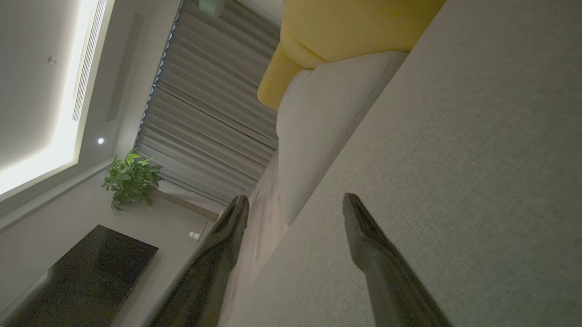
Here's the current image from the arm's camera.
depth at point (209, 123): 3.80 meters
distance camera to point (351, 52): 0.94 meters
camera distance difference point (216, 176) vs point (194, 69): 0.57 meters
point (271, 298) distance to camera: 0.38 meters
measured depth of point (242, 173): 4.12 meters
range point (271, 298) to point (194, 69): 3.81 meters
viewer distance to point (250, 274): 1.91 meters
